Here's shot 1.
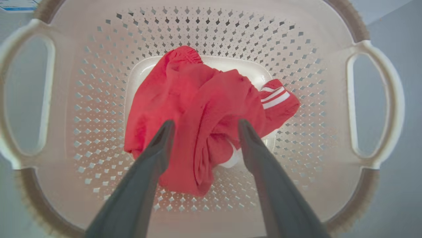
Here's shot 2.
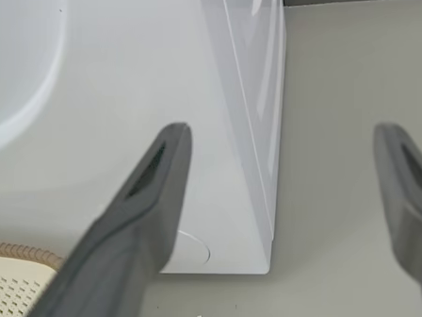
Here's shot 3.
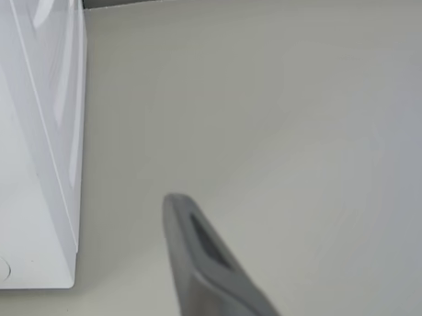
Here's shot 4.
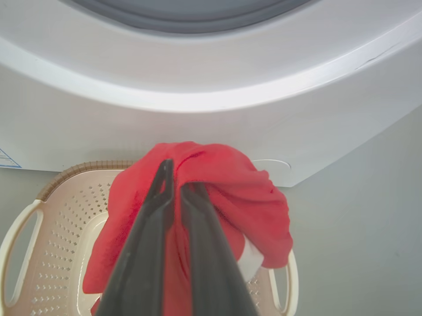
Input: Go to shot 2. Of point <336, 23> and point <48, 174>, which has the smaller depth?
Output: point <48, 174>
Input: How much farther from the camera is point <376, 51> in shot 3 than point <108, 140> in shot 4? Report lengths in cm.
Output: 49.7
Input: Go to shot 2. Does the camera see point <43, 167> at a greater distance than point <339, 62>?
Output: No
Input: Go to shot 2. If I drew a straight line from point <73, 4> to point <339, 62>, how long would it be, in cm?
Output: 57.8
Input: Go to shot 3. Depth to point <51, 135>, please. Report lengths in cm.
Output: 36.3
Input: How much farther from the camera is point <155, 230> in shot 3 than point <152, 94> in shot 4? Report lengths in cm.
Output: 30.7
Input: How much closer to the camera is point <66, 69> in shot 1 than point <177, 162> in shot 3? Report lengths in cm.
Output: 46.2
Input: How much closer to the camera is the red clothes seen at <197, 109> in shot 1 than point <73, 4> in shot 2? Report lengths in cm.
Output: 13.8
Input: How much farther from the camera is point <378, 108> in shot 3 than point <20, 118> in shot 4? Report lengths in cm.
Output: 46.7
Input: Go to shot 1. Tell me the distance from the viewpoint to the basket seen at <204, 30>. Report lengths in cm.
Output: 21.3
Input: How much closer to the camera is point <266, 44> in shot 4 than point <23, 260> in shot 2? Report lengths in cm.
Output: 26.3
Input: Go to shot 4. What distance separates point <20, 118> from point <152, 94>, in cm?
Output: 17.2
